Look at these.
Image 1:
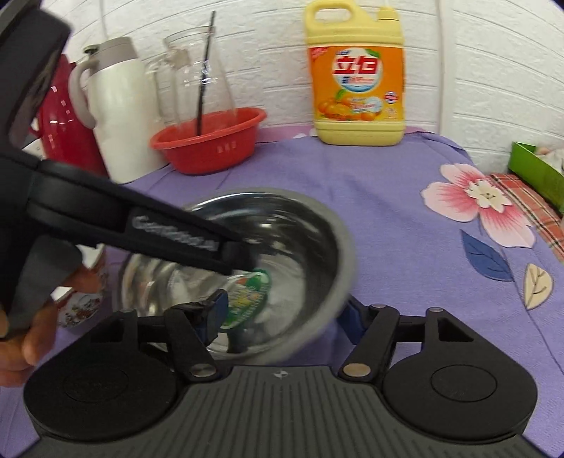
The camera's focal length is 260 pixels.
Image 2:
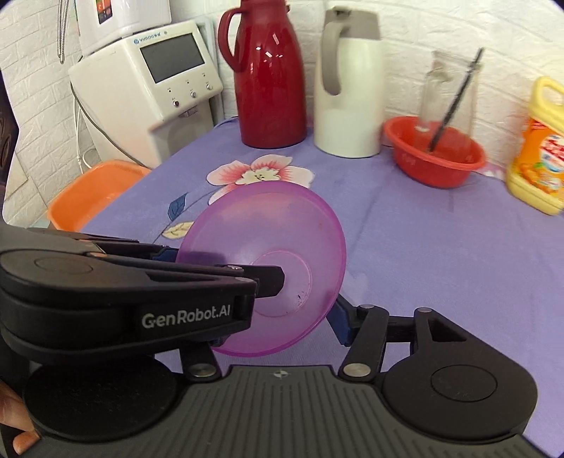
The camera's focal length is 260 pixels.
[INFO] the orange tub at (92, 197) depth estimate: 25.7 inches.
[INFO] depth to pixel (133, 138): 22.0 inches.
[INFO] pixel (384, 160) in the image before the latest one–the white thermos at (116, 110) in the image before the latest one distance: 16.2 inches.
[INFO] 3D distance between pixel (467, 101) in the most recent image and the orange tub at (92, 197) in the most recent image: 37.1 inches.
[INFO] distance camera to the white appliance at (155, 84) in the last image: 17.5 inches.
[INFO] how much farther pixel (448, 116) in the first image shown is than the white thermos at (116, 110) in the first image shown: 3.7 inches.
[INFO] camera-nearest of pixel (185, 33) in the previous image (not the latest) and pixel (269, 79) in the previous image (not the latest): Pixel (185, 33) in the previous image (not the latest).
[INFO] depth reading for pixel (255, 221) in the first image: 7.0 inches.
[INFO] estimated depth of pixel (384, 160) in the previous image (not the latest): 12.9 inches.
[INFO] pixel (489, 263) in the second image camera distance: 9.9 inches.
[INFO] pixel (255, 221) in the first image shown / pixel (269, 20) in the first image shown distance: 15.9 inches.
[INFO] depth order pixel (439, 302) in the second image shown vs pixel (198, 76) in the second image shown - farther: Pixel (198, 76) in the second image shown.
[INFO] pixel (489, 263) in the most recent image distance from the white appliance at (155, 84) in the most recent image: 26.0 inches.
